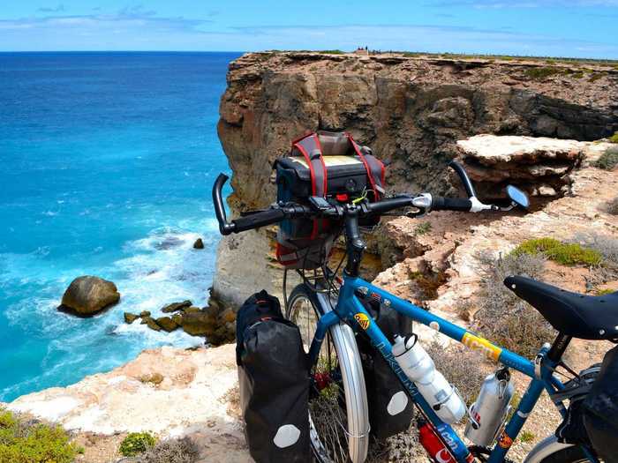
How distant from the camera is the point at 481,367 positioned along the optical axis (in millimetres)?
4883

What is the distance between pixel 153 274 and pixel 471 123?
20043 millimetres

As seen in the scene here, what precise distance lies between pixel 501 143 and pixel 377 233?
338 inches

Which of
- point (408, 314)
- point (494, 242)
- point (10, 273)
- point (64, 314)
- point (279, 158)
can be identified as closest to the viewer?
point (408, 314)

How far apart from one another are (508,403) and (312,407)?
1.62m

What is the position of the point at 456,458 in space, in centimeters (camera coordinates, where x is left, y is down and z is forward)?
(-88, 135, 285)

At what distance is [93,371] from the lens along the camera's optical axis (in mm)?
19906

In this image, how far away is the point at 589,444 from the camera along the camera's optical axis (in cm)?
216

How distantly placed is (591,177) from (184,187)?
44.2 metres

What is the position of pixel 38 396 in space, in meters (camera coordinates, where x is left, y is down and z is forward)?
(2.88, 1.76, 5.08)

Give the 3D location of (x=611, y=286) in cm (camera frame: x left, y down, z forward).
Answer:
(-378, 68, 596)

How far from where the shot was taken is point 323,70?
85.2 ft

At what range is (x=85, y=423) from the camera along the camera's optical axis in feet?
15.0

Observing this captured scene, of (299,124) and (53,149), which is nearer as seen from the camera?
(299,124)

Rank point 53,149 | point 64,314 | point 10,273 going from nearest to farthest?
point 64,314 → point 10,273 → point 53,149

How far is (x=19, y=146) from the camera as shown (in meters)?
65.3

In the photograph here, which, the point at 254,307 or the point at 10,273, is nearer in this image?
the point at 254,307

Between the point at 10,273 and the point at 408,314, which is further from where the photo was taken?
the point at 10,273

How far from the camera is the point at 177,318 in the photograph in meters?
23.1

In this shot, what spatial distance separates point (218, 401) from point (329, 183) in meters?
3.02

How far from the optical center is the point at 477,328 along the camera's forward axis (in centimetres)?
550

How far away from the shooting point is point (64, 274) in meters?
29.4

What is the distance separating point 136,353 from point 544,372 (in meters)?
21.4
